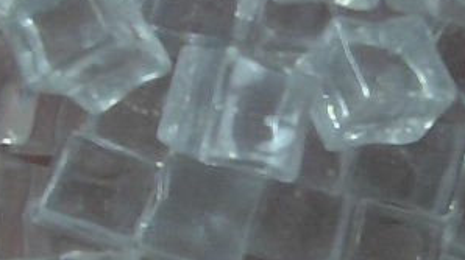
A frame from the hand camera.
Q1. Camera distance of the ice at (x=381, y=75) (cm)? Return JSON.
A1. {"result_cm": 14.5}

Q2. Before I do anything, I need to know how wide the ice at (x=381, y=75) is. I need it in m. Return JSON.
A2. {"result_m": 0.026}

